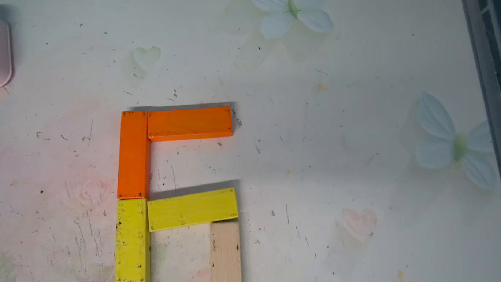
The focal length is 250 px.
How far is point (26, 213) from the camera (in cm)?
26.7
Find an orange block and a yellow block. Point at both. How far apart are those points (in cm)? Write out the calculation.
Orange block: pixel (204, 122), depth ≈ 26.8 cm
Yellow block: pixel (204, 207), depth ≈ 24.9 cm
Offset across the image ≈ 8.4 cm
Depth offset = 26.8 - 24.9 = 1.9 cm
Distance = √(offset across the image² + depth offset²) = √(8.4² + 1.9²) = 8.6 cm
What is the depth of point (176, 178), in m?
0.270
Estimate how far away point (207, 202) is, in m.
0.251
